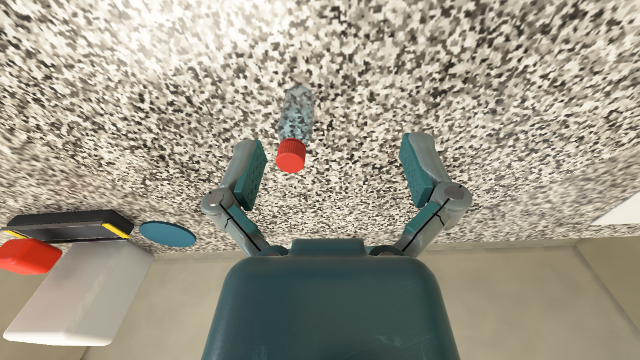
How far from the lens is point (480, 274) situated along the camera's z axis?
228.5 centimetres

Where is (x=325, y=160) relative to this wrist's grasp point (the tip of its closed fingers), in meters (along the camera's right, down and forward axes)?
(0.002, -0.008, 0.183)

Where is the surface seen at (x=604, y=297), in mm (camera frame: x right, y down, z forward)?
(2538, 1048, 2036)

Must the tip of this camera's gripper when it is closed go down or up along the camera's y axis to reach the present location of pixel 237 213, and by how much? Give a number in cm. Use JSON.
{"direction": "down", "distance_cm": 3.0}

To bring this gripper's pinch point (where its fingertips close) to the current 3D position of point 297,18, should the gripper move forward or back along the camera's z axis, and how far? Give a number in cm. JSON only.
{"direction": "forward", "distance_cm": 6.4}

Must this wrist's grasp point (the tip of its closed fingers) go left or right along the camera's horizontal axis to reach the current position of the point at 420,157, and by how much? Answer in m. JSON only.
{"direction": "right", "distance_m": 0.037}

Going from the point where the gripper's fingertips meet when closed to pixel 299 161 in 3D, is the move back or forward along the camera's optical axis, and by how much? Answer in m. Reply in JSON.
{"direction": "forward", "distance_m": 0.052}

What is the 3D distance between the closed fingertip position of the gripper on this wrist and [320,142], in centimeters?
16.2

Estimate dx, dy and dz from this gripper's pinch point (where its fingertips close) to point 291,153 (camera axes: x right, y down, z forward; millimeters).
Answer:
(-26, -2, 46)

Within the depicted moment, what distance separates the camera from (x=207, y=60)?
208mm

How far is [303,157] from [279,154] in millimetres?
18

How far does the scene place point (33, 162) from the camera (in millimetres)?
315

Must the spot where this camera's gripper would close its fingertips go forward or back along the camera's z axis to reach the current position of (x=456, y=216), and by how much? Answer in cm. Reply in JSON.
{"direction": "back", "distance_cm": 3.5}

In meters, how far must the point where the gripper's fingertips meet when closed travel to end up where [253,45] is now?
0.142

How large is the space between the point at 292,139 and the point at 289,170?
24mm

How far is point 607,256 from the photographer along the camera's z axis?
2020mm

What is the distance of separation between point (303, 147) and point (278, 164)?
2.3 centimetres

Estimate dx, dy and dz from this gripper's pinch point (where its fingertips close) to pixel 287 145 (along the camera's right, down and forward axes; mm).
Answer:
(-30, -8, 52)

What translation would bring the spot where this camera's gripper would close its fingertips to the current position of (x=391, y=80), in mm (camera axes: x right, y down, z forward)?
(63, -78, 100)

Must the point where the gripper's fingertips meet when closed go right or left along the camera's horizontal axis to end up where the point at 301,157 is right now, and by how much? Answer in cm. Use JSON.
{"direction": "left", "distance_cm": 1.9}
